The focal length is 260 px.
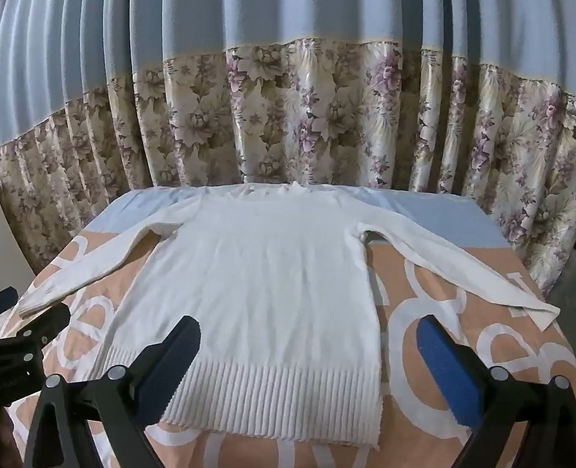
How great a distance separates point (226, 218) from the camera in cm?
54.9

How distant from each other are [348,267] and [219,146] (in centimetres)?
71.0

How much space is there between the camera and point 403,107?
2.232 ft

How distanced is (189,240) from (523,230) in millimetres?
924

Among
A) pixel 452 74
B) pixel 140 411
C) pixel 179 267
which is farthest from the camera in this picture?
pixel 452 74

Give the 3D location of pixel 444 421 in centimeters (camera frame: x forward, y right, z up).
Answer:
(18.2, 15.8, -19.2)

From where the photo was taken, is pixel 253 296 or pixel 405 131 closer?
pixel 253 296

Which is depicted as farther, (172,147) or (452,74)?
(172,147)

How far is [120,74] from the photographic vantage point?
669mm

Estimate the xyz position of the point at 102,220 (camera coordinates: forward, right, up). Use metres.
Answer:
(0.592, -0.510, 0.042)

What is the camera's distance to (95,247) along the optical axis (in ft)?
1.610

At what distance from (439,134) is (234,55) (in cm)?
66.0

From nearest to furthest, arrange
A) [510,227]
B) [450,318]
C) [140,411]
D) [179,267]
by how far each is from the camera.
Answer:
[140,411] < [450,318] < [179,267] < [510,227]

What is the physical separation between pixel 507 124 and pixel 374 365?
0.846m

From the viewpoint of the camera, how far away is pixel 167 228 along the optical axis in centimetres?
50.3

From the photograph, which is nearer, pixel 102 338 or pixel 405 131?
pixel 102 338

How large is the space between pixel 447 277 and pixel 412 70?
25.26 inches

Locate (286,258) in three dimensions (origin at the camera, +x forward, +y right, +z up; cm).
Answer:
(42.5, -0.2, -3.9)

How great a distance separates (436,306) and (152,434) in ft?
1.282

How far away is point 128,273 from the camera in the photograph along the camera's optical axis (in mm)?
415

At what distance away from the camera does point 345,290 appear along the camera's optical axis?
35.5 cm

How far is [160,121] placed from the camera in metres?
0.829

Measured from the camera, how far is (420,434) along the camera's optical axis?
0.178 m
